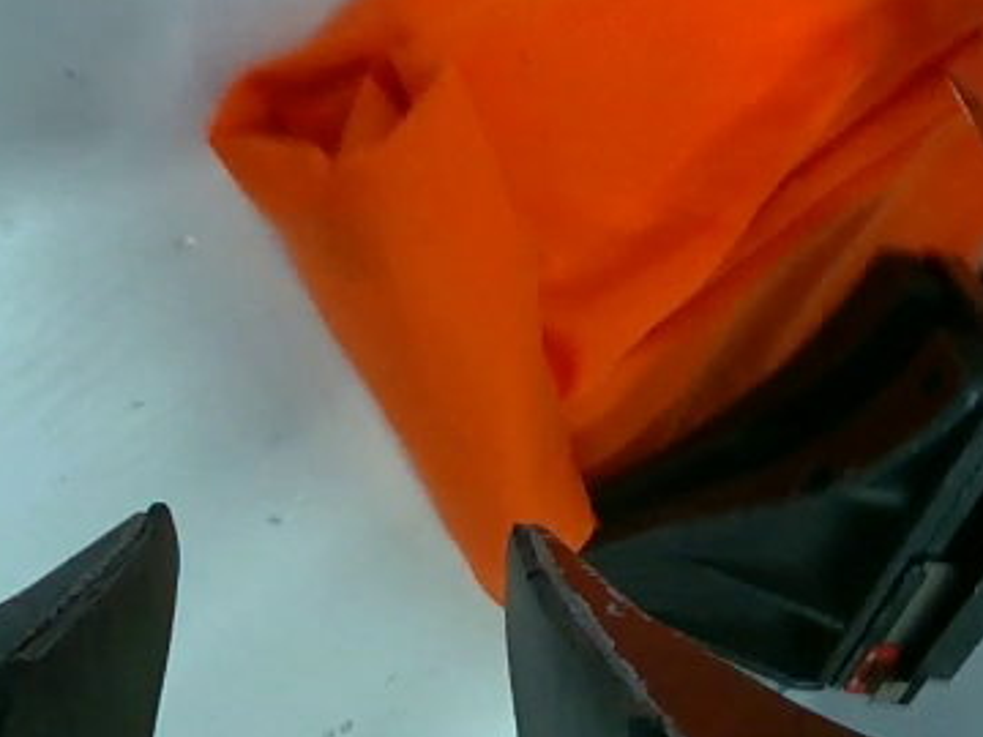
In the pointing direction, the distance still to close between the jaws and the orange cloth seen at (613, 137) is 0.127 meters.
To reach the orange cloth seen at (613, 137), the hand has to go right.
